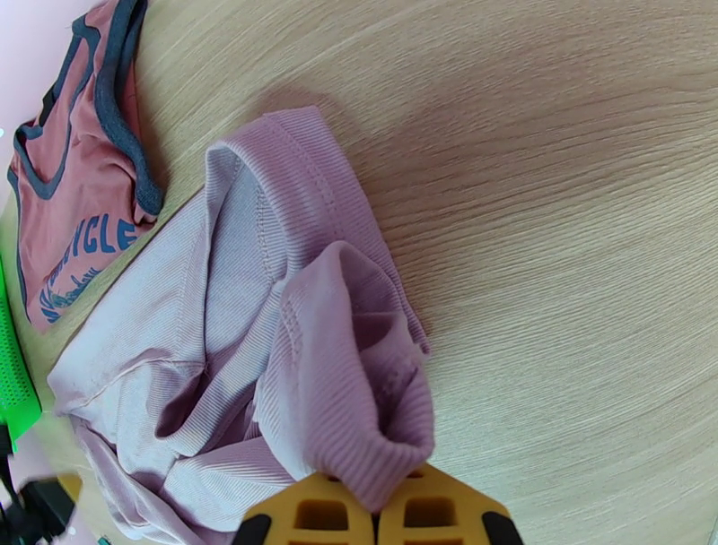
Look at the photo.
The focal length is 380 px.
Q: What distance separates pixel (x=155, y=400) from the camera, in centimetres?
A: Roughly 22.5 centimetres from the viewpoint.
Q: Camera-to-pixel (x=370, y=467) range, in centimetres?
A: The camera is 6.9 centimetres from pixel (x=370, y=467).
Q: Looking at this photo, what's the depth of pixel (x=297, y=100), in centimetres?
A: That's 16.6 centimetres.
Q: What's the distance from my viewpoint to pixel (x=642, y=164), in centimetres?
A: It's roughly 12.1 centimetres from the lens.
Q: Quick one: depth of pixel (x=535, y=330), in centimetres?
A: Somewhere near 14.9 centimetres.
